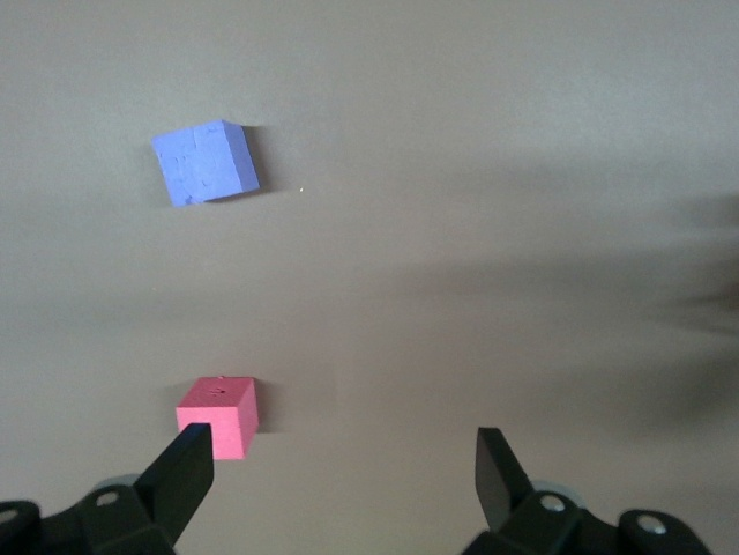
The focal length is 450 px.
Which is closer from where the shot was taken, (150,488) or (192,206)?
(150,488)

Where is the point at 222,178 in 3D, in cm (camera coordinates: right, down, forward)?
(-12.5, -8.6, 37.0)

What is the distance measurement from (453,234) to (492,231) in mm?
39

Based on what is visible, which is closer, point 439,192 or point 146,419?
point 439,192

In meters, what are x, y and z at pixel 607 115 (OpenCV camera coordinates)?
(0.218, -0.155, 0.412)

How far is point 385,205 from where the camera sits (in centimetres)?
43.4

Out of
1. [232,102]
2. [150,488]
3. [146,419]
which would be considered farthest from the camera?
[146,419]

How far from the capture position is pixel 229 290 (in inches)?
17.97

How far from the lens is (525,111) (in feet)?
1.349

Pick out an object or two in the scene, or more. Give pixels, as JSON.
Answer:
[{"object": "pinkish-red cube", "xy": [217, 416]}]

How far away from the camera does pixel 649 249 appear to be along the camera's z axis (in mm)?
447

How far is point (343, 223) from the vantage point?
17.26 inches

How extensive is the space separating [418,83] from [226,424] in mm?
367

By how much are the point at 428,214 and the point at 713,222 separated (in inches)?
11.12

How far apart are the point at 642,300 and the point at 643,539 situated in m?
0.433

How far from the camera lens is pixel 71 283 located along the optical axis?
1.488 ft

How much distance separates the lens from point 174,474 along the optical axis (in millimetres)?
121

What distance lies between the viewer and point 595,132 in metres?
0.416
